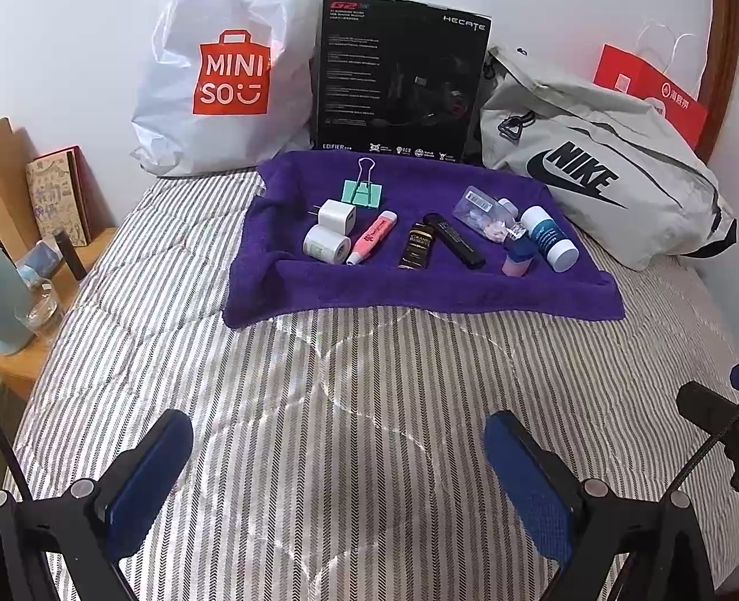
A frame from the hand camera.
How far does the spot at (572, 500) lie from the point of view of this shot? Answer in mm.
Roughly 63 millimetres from the viewpoint.
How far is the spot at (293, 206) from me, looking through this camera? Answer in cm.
33.0 centimetres from the camera.
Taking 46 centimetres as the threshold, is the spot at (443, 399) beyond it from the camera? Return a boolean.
false
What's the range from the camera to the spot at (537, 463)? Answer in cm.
About 7.8 centimetres from the camera.
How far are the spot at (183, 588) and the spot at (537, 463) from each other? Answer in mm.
Approximately 195 millimetres.
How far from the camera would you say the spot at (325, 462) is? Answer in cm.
Its depth is about 19.7 centimetres.
